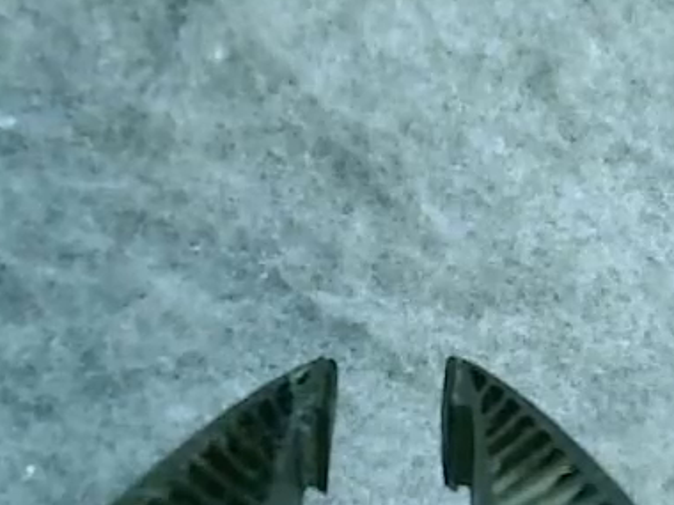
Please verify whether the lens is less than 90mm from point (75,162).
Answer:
No
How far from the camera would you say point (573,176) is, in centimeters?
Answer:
15.5
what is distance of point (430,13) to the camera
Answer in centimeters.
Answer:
15.3
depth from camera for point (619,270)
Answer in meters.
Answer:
0.154
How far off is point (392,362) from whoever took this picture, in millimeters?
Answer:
143
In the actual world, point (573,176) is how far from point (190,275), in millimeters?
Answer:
76
